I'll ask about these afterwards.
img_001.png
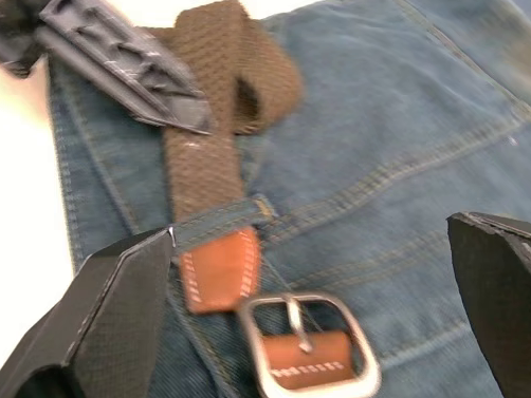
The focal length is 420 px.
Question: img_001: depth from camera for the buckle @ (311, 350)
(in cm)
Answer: ~13.3 centimeters

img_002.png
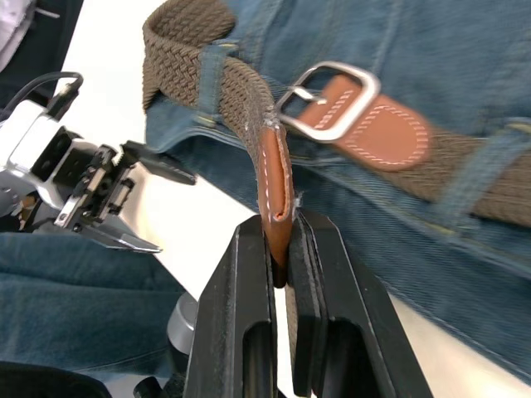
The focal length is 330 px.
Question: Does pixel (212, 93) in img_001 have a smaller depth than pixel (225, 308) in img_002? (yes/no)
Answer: no

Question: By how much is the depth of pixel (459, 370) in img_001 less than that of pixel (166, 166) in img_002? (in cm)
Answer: 10.5 centimeters

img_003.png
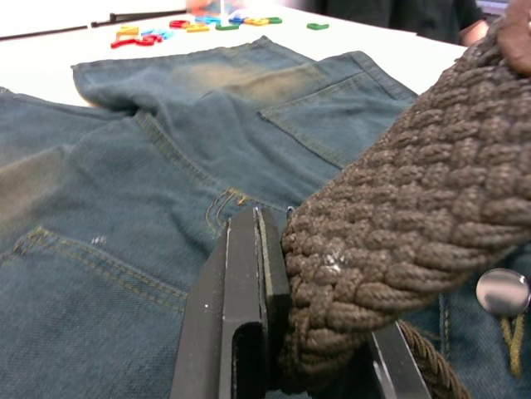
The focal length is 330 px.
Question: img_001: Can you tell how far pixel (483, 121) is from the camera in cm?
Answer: ~23.6 centimeters

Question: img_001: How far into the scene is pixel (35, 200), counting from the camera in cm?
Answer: ~18.6 centimeters

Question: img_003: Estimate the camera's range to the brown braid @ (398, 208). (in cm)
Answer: ~5.7 centimeters

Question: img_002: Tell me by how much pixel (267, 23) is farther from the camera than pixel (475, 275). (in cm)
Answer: ~10.7 centimeters

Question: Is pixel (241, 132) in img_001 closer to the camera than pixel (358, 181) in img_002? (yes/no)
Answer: no

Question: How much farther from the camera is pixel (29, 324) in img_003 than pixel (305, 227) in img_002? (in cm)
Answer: 5.2 centimeters

